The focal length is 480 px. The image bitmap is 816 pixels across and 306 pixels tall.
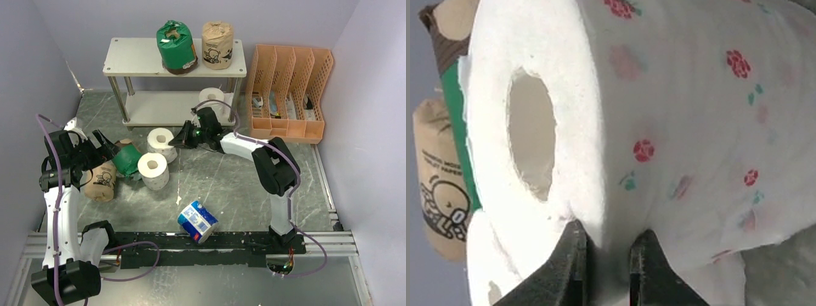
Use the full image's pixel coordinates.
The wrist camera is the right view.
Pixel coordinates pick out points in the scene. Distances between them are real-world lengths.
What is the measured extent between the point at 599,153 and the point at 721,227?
0.057 meters

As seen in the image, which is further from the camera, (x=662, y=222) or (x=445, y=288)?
(x=445, y=288)

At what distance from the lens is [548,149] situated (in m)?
0.172

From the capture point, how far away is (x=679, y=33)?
13.3 cm

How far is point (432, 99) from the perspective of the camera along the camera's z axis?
0.404 metres

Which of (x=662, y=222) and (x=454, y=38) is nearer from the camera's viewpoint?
(x=662, y=222)

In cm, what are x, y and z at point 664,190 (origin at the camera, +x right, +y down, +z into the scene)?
(1.4, 1.0, 13.2)

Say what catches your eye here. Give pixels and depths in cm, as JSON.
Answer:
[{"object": "white roll", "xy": [726, 133], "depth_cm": 14.0}]

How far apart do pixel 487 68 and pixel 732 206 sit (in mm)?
100

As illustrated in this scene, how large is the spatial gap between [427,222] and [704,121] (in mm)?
330

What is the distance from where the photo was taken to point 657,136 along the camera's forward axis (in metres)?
0.126

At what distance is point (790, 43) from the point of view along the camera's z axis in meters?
0.161

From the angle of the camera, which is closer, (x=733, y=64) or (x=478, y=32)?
(x=733, y=64)

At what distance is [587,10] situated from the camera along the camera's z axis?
12.3cm

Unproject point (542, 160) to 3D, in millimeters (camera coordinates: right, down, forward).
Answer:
(-25, 3, 171)

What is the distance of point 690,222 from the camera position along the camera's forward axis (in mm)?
144

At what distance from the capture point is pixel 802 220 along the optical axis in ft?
0.585

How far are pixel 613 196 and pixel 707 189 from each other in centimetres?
3.4
